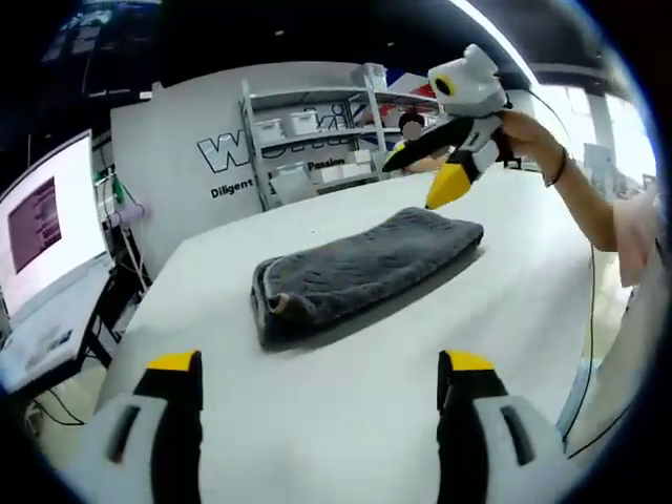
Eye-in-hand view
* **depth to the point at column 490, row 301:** 21 cm.
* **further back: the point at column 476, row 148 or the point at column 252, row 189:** The point at column 252, row 189.
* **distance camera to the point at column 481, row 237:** 32 cm.
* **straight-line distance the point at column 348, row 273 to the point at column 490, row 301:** 19 cm.
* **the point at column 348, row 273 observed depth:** 29 cm.
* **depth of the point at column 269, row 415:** 15 cm.
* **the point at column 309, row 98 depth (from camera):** 213 cm.
